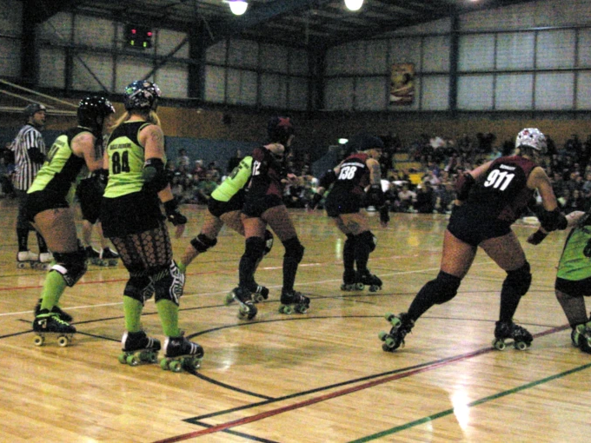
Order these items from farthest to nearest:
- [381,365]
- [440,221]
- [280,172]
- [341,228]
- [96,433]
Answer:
[440,221]
[341,228]
[280,172]
[381,365]
[96,433]

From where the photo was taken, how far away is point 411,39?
34.3m

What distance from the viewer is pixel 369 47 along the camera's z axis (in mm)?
35622

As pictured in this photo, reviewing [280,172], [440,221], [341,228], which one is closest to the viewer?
[280,172]

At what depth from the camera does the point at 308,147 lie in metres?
38.1

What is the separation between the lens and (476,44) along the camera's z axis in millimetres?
32653

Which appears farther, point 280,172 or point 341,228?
point 341,228

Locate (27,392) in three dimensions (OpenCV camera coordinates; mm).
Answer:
(-1418, 903, 4386)

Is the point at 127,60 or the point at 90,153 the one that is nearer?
the point at 90,153

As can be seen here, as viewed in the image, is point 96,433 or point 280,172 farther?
point 280,172

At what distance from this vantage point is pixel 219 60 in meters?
34.0

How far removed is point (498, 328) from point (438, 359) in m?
0.62

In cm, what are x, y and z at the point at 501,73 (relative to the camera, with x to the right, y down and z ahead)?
(808, -583, 3216)

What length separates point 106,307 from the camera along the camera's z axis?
7248 mm

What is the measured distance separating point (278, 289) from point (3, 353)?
3850mm

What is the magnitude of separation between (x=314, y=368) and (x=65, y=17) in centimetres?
2720

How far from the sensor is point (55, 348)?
5.54 m

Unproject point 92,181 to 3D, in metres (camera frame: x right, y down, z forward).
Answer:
(-1.56, -0.31, 6.35)

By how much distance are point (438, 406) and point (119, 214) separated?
85.6 inches

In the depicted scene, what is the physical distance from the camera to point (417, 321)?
690 centimetres

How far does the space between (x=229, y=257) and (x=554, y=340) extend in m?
6.54

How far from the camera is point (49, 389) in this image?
14.6 feet

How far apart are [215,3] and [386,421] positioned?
2838 cm
